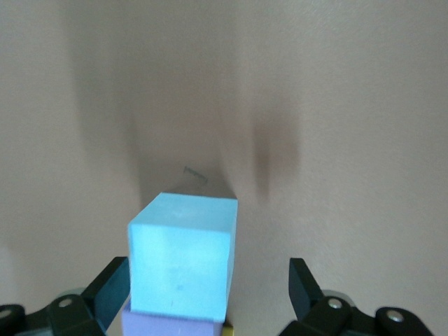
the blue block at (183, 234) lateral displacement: 0.013 meters left
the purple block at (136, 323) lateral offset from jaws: 0.044 meters left
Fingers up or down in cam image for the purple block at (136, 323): down
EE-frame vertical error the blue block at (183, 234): 0.029 meters up
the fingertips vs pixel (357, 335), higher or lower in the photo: higher
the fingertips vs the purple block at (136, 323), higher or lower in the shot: higher
